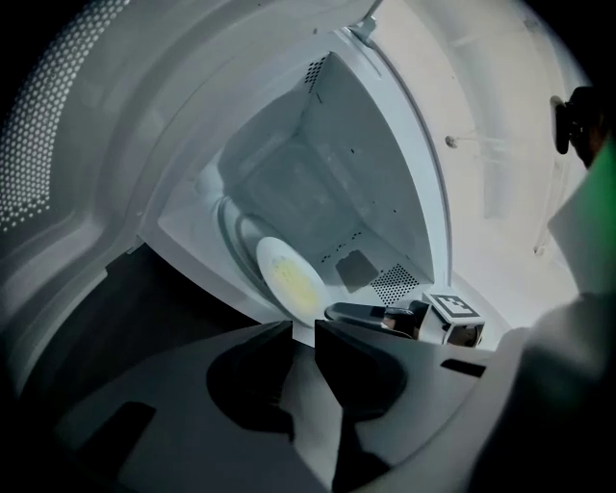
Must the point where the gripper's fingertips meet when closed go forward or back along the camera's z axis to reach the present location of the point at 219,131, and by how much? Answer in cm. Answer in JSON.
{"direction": "back", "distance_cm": 3.1}

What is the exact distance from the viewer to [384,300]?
0.741ft

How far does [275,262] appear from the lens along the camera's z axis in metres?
0.20

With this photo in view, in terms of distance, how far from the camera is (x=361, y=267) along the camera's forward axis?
1.018 ft

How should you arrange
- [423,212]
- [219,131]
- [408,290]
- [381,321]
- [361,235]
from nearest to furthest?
[219,131] < [423,212] < [381,321] < [408,290] < [361,235]

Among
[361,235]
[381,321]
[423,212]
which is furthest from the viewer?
[361,235]

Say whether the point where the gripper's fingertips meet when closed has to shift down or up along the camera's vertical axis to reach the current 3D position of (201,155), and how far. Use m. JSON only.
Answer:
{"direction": "up", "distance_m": 0.127}

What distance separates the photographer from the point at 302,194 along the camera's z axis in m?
0.35

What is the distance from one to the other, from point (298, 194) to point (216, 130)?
0.916ft

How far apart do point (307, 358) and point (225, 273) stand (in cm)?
18.8

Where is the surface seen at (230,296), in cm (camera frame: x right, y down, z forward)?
(-7.8, 4.6, 13.5)

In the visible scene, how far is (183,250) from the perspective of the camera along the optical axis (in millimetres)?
106

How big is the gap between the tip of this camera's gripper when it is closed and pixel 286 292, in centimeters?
8.2

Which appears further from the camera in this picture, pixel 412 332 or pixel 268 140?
pixel 268 140

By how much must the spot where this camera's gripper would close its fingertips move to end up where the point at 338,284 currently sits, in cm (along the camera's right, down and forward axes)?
(6.3, 2.3, 20.9)

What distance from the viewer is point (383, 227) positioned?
281 millimetres

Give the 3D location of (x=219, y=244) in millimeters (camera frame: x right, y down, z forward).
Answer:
(-92, -7, 140)

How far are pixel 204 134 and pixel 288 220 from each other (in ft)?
0.99

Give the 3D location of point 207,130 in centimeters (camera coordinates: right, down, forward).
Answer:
(-6.7, -8.1, 7.0)

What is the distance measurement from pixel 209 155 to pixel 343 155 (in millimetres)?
210

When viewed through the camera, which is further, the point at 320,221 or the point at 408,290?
the point at 320,221

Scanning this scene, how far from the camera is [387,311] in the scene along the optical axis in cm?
15.7

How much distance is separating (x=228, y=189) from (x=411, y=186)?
10.48 inches

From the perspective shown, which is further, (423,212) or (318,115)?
(318,115)

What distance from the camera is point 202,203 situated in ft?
0.47

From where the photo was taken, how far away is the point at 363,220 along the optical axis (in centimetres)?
37.9

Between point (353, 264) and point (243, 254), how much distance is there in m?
0.25
